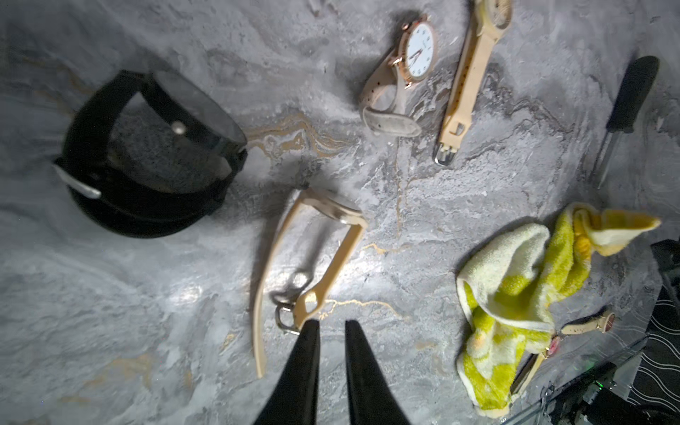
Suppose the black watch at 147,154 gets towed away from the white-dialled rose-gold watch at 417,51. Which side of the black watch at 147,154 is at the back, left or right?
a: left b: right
b
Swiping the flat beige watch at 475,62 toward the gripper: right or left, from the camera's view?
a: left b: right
a
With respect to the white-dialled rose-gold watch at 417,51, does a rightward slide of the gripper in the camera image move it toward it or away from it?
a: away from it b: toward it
b
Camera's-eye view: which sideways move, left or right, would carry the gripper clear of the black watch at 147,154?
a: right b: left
a
